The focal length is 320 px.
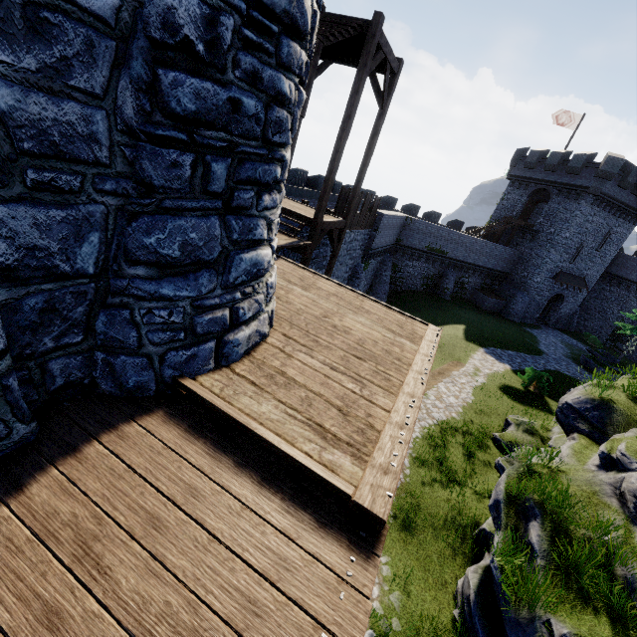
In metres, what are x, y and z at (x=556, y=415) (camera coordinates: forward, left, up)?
(10.60, -7.93, -3.23)

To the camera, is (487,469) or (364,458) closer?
(364,458)

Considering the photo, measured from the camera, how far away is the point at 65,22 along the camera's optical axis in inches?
70.0

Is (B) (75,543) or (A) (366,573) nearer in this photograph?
(B) (75,543)

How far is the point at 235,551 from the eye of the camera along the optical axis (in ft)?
7.14

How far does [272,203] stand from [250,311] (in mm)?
1331

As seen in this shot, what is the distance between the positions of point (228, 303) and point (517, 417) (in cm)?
1634

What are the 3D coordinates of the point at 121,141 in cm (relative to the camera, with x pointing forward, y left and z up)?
(231, 142, 128)

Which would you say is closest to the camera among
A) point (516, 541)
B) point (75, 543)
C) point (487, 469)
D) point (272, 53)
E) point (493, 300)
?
point (75, 543)

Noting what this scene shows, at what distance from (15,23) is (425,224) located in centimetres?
3154

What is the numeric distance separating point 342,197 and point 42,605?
1587 cm

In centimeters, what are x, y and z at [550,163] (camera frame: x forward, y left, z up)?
(3322, -2424, 1614)

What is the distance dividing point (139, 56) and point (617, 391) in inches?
576

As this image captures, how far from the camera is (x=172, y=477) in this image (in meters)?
2.50

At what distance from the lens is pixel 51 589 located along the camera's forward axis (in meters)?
1.75

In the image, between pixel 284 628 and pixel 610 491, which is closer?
pixel 284 628

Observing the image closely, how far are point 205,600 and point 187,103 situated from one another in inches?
132

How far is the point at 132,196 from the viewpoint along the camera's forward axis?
2551mm

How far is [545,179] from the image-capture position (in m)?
33.9

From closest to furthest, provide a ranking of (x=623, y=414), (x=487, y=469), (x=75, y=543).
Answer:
(x=75, y=543), (x=623, y=414), (x=487, y=469)

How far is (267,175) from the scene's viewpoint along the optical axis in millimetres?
3506

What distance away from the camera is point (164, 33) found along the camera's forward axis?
2180mm

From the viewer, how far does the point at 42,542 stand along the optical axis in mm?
1919
